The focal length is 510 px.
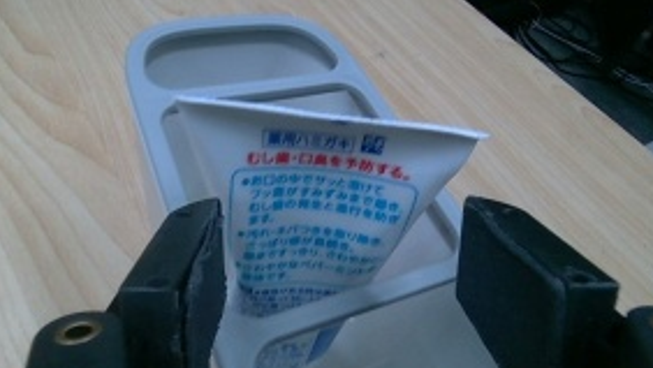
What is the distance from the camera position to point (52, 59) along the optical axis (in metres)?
0.307

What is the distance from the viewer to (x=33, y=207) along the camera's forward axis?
0.241 m

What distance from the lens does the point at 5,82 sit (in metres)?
0.287

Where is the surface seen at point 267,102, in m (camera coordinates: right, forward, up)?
(-0.020, 0.170, 0.027)

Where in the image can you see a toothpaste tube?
[327,209]

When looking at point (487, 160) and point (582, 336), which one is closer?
point (582, 336)

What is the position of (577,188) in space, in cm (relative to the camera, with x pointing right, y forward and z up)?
(16.2, 33.4, -0.3)

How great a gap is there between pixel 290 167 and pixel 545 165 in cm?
29.2

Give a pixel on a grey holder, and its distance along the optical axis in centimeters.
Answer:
(193,52), 17.5 centimeters

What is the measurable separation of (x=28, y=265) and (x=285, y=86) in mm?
150

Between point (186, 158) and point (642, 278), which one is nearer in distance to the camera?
point (186, 158)

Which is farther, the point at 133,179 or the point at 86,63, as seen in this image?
the point at 86,63

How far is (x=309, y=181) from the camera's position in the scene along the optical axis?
0.306ft

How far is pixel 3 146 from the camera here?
0.849 ft

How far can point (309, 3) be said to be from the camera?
406 millimetres

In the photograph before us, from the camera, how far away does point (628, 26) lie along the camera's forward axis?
156.7 cm

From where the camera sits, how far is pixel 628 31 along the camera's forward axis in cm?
156.9
